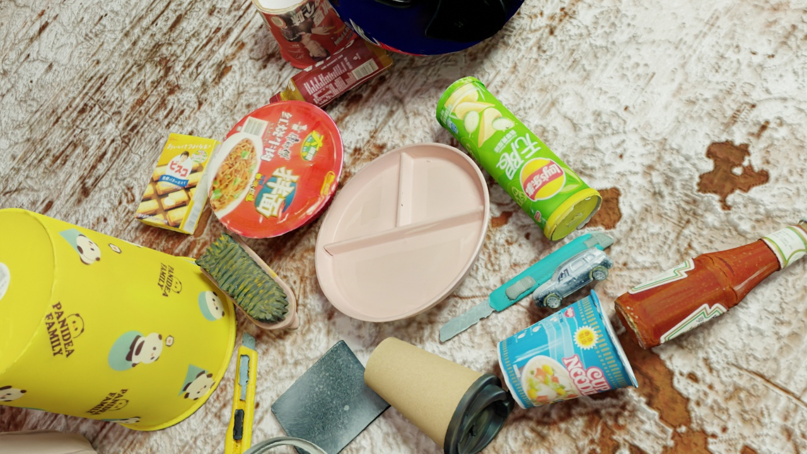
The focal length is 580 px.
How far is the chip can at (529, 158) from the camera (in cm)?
66.2
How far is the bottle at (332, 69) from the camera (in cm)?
79.2
